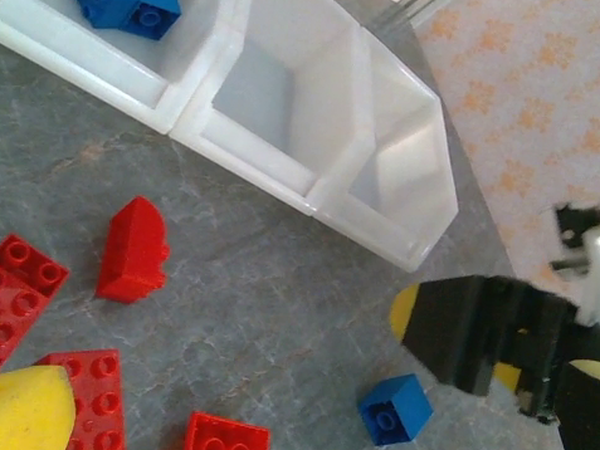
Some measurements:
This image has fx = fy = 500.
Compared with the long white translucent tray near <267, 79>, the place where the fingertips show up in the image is lower.
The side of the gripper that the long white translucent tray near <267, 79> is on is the left.
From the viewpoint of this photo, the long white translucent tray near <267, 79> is 436 mm away.
